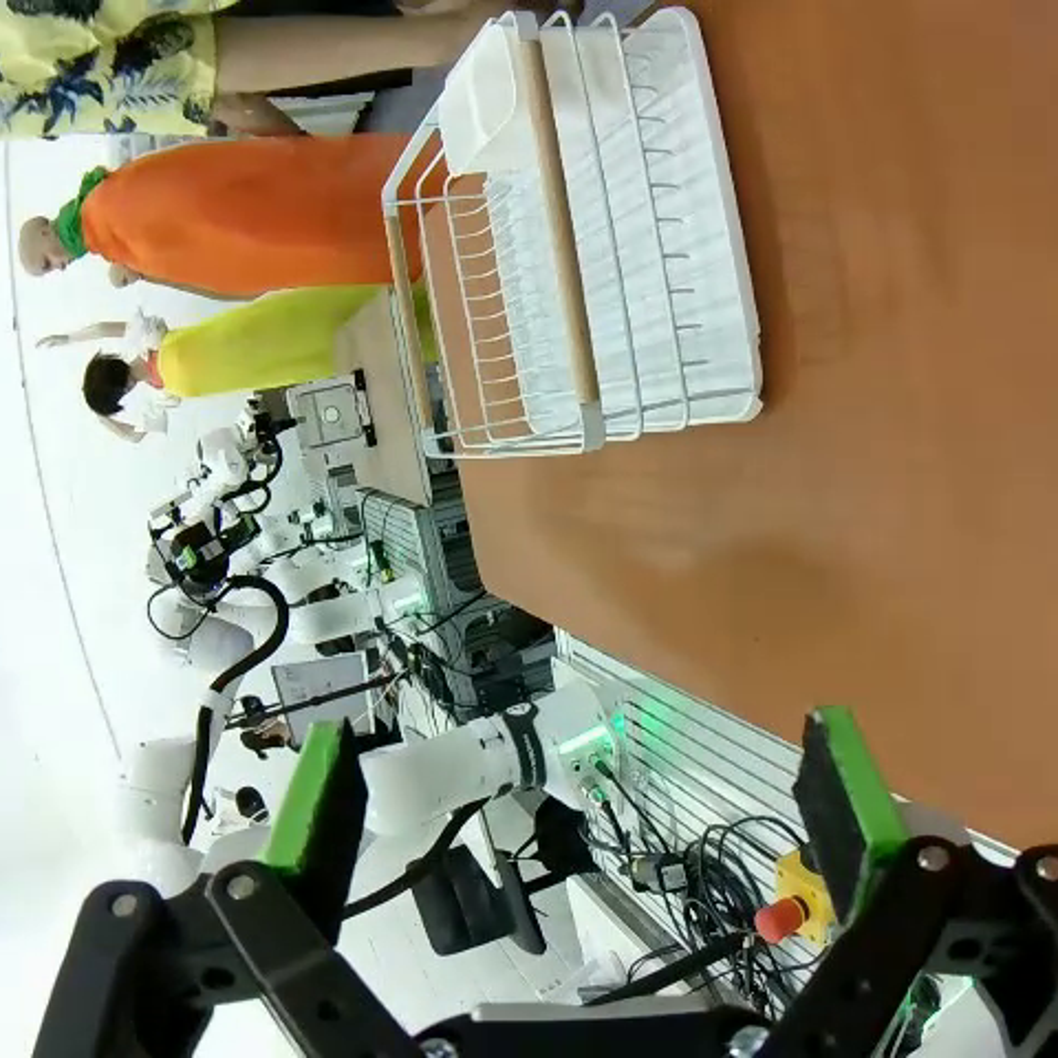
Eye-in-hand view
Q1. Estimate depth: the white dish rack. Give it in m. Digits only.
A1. 0.721

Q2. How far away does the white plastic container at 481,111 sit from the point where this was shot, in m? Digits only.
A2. 0.515

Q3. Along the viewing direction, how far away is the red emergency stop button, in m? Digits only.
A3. 0.691

